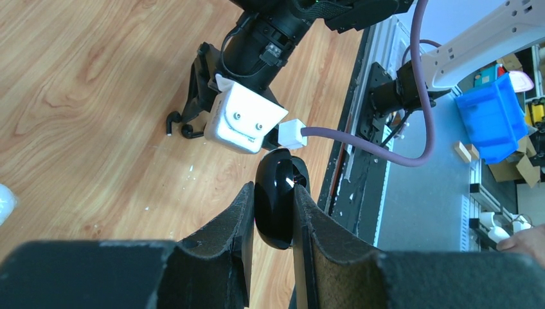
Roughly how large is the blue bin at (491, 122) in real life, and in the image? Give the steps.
True span ≈ 22.0 cm
Opposite edges: (481, 85), (508, 155)
Span in the image = sqrt((508 - 481)^2 + (155 - 85)^2) = 75 px
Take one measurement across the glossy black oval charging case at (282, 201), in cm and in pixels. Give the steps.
True span ≈ 5.1 cm
Opposite edges: (282, 148), (282, 249)
Span in the image = 249 - 148 = 101 px
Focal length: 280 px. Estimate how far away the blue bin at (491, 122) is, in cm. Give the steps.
Distance = focal length * true span / span in the image = 280 * 22.0 / 75 = 82.1 cm
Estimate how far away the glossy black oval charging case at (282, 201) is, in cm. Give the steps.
Distance = focal length * true span / span in the image = 280 * 5.1 / 101 = 14.1 cm
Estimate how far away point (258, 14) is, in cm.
23.8
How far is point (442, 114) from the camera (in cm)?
79.5
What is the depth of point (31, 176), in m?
0.262
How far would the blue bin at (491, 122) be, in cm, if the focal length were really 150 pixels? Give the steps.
Distance = focal length * true span / span in the image = 150 * 22.0 / 75 = 44.0 cm
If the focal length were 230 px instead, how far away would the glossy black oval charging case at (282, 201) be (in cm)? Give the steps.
Distance = focal length * true span / span in the image = 230 * 5.1 / 101 = 11.6 cm
